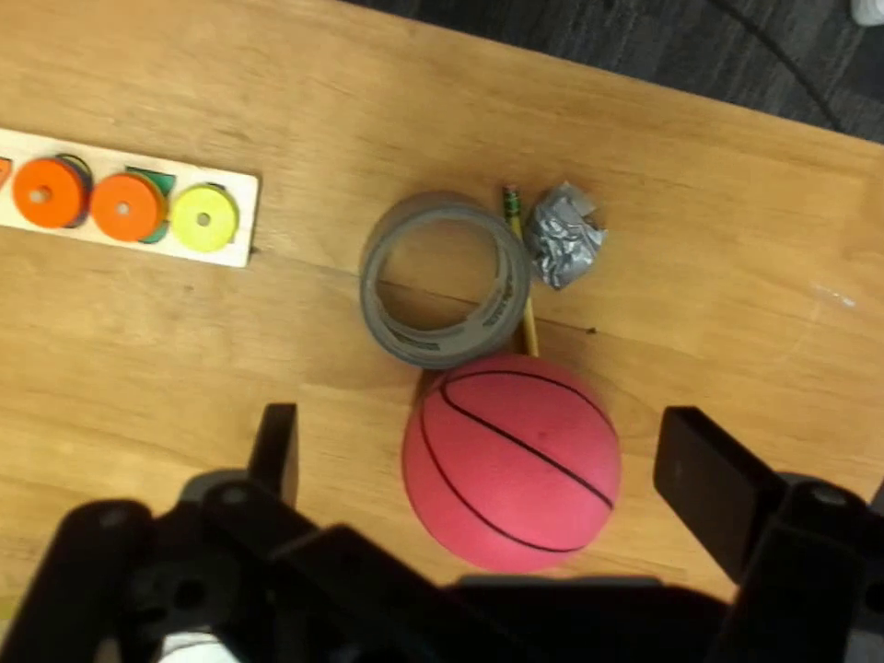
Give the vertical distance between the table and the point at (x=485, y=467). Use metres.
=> Around 0.105 m
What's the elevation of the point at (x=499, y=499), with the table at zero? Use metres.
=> Around 0.110 m
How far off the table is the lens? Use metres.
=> Around 0.398 m
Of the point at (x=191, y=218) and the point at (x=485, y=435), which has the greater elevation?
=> The point at (x=485, y=435)
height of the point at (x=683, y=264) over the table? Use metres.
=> Around 0.000 m
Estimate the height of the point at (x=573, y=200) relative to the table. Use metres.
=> Around 0.020 m
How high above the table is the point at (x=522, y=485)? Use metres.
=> Around 0.111 m
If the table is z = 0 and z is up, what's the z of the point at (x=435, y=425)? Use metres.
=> Around 0.079 m
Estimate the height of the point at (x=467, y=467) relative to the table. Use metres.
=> Around 0.101 m
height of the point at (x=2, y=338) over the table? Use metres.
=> Around 0.000 m
